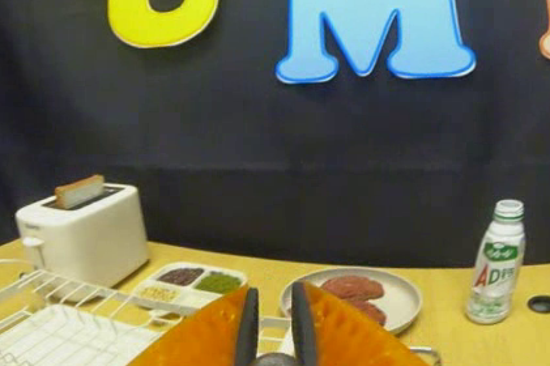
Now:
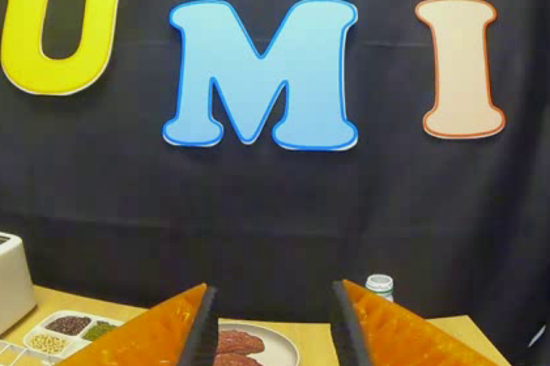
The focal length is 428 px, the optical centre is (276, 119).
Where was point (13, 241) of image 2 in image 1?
[128, 190]
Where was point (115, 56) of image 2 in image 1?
[222, 3]
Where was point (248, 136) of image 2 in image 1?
[364, 68]
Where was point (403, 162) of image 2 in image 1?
[522, 87]
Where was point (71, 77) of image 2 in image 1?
[180, 27]
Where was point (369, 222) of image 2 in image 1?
[492, 153]
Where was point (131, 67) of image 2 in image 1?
[238, 12]
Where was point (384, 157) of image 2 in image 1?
[503, 82]
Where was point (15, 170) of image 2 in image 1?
[129, 124]
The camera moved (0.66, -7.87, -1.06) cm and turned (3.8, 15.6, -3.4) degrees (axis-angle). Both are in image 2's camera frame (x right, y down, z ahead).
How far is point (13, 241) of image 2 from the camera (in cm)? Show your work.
Match in image 1: (128, 190)
Lens distortion: too large to triangulate
Depth by eye: about 59.5 cm
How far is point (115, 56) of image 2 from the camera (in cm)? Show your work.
Match in image 1: (222, 3)
Lens distortion: too large to triangulate
Depth by eye: about 75.2 cm
